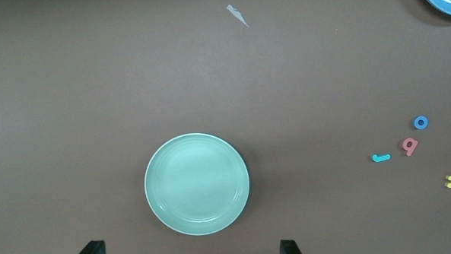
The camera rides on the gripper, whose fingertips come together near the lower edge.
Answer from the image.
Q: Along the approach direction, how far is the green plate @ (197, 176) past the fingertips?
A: The green plate @ (197, 176) is 407 millimeters ahead.
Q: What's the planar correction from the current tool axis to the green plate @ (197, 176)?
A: Move the gripper 19 millimeters left and 52 millimeters down.
